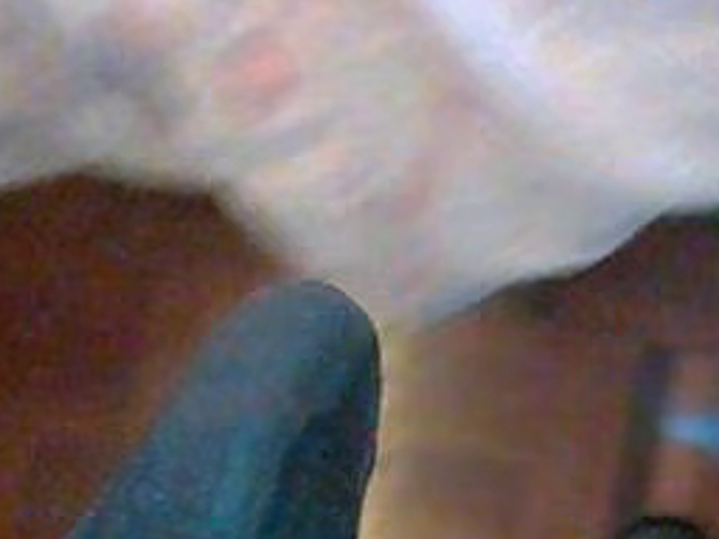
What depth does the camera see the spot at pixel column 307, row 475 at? 76 millimetres
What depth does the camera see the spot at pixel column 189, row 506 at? 68 millimetres
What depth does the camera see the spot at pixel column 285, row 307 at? 95 millimetres
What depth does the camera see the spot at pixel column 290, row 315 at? 93 millimetres
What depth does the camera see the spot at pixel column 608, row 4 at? 295 millimetres
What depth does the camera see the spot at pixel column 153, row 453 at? 75 millimetres
